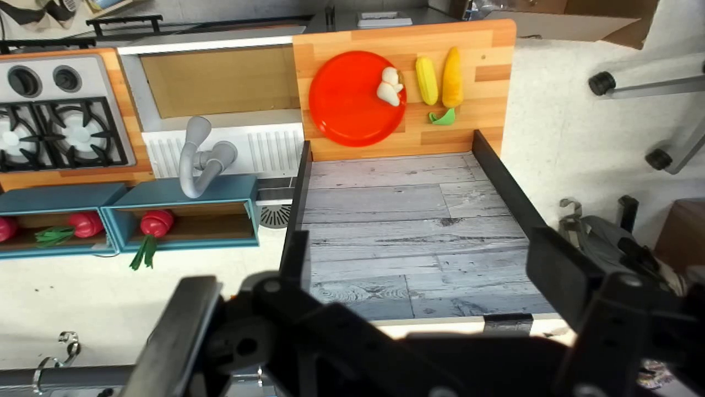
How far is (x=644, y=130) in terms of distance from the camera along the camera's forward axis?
132.1cm

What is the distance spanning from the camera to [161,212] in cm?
76.2

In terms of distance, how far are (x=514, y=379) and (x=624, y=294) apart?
4.9cm

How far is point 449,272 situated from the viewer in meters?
0.501

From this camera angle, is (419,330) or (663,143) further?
(663,143)

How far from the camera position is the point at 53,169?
0.836 metres

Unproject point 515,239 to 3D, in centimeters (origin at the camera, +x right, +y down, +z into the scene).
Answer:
(22.4, 5.5, 55.3)

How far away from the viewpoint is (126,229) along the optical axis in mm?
777

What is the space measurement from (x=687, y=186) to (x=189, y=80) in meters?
1.636

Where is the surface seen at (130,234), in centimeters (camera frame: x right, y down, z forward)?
(-43.0, 7.0, 78.7)

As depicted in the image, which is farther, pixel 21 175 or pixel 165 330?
pixel 21 175

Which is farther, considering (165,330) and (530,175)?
(530,175)

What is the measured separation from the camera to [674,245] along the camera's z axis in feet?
4.849

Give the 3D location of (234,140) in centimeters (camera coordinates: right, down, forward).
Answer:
(-22.7, -11.3, 78.5)

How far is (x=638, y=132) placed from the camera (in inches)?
52.12

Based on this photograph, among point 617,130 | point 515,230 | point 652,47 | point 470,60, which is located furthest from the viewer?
point 617,130

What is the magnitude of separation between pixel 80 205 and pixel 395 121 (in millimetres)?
592

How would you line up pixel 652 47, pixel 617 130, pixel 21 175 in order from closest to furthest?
1. pixel 21 175
2. pixel 652 47
3. pixel 617 130

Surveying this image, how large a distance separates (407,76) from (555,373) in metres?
0.689

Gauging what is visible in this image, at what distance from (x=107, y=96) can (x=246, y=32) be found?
0.290m

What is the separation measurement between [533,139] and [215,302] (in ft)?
4.629

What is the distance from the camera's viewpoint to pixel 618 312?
94mm

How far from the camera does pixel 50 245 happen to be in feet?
2.398
